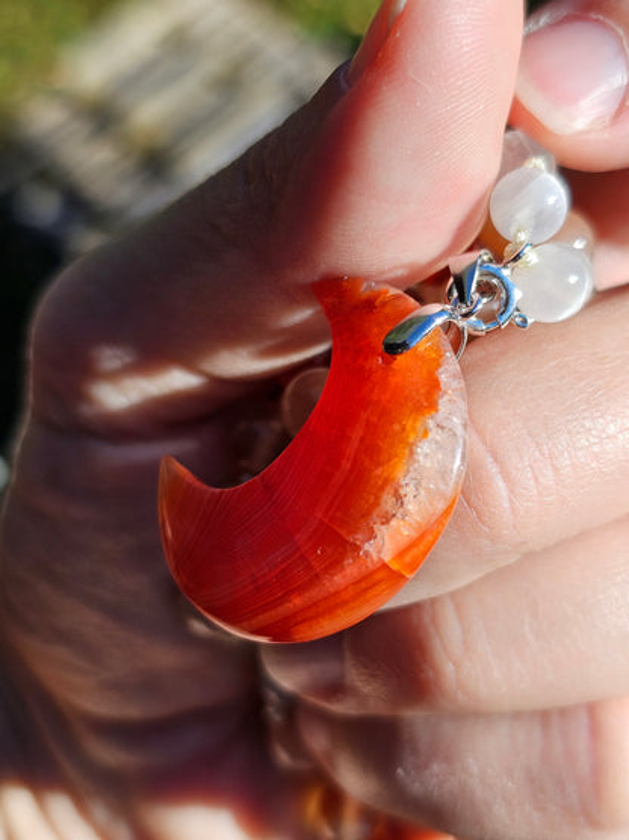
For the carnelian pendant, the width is twenty-five millimetres.
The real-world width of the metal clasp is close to seven millimetres.
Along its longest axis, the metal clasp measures sixteen millimetres.
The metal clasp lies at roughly one hundred twenty-one millimetres from the camera.
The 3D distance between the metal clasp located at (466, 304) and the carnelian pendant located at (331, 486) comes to twenty-one millimetres.
